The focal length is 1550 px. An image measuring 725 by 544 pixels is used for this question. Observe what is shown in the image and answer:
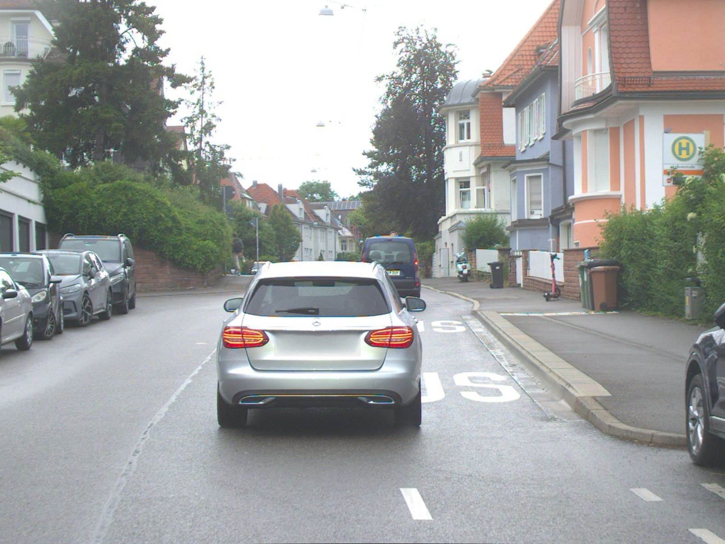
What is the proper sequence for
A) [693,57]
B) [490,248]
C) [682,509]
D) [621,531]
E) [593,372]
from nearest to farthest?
[621,531]
[682,509]
[593,372]
[693,57]
[490,248]

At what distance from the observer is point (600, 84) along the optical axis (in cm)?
4591

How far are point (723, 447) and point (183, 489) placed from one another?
12.4 ft

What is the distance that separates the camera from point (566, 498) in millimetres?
9731

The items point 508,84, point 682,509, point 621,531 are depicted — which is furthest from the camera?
point 508,84

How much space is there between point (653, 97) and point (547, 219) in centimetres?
1687

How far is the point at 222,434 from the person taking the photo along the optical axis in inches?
497

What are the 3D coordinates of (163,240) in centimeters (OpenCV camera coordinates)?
(-689, -110, 5392)

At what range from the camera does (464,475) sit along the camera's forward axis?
1071cm

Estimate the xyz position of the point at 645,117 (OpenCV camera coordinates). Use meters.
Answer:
(7.86, -4.26, 43.14)

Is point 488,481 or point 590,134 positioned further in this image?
point 590,134

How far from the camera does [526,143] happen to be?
7193 centimetres

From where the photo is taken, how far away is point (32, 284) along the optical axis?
24.5 m

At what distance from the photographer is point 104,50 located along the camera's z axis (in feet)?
199

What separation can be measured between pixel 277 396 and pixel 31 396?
18.3 feet

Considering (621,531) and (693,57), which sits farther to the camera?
(693,57)

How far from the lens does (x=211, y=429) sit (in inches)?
504

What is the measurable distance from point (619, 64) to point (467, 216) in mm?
26971

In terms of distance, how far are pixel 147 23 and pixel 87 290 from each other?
30.3 meters

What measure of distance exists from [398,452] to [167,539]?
4255mm

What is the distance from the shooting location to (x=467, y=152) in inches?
2977

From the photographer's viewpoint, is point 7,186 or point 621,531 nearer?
point 621,531

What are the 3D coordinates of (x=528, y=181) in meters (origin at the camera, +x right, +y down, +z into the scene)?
(6.46, -3.52, 60.34)
